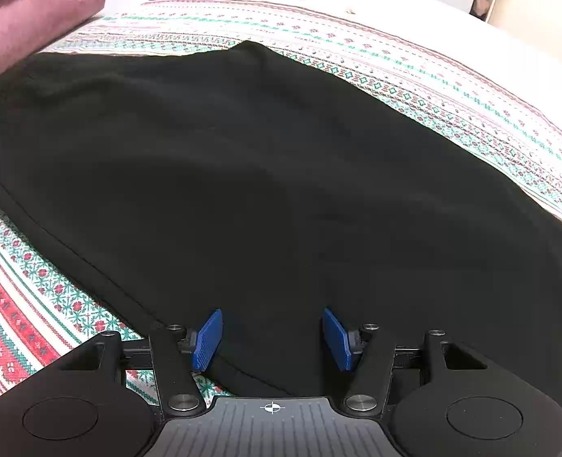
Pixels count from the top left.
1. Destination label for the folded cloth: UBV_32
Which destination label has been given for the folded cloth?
The destination label for the folded cloth is UBV_32.
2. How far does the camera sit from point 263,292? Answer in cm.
approx. 13.5 cm
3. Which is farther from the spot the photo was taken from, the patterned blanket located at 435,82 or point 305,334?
the patterned blanket located at 435,82
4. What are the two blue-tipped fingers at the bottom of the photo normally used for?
gripping and picking up objects
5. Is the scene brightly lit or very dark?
The scene is brightly lit.
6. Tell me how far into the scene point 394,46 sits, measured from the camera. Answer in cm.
approx. 30.8 cm
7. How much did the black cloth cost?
The photo can't tell us what the black cloth cost.
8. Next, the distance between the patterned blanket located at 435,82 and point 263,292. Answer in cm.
approx. 27.8 cm
